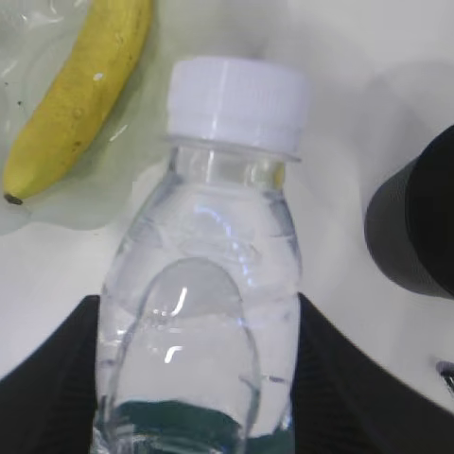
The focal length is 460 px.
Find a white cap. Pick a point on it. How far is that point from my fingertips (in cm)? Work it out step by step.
Where the fingertips would meet: pixel (190, 306), depth ≈ 12.1 cm
White cap: pixel (248, 103), depth ≈ 9.9 cm
Ahead = object depth − fingertip depth = 9.9 − 12.1 = -2.2 cm
Right of the fingertips ≈ 1.2 cm
Down from the fingertips ≈ -4.8 cm
Distance = √(ahead² + right² + down²) = √((-2.2)² + 1.2² + (-4.8)²) = 5.4 cm
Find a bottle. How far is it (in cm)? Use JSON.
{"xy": [210, 238], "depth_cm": 10.0}
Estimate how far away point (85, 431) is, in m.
0.096
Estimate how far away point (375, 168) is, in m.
0.300
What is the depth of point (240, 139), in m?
0.099
